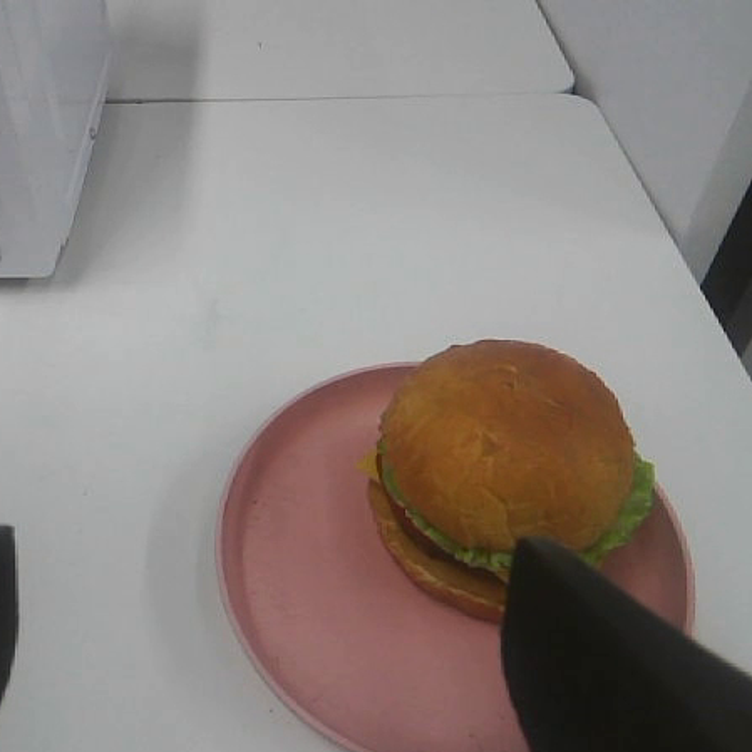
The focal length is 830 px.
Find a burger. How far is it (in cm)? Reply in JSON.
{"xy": [506, 444], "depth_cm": 32.3}
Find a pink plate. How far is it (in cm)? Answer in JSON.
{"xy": [303, 585], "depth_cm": 38.3}
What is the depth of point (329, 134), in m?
0.658
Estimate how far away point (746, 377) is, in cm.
47.5
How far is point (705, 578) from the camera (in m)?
0.389
